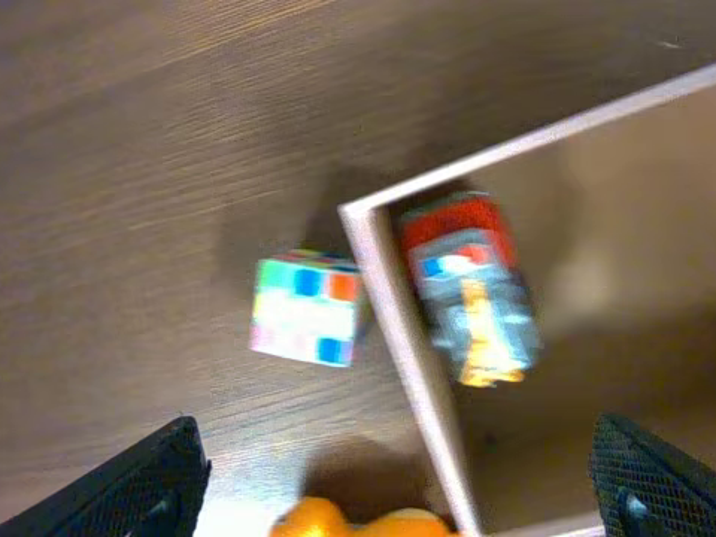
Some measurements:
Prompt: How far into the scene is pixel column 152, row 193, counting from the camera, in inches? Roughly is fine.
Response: around 14 in

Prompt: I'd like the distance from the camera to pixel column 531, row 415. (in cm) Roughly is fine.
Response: around 32 cm

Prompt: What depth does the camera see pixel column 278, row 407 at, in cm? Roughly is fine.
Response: around 36 cm

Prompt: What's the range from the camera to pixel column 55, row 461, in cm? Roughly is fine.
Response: around 42 cm

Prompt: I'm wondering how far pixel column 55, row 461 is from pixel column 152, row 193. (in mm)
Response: around 241 mm

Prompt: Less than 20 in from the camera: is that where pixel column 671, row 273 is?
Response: yes

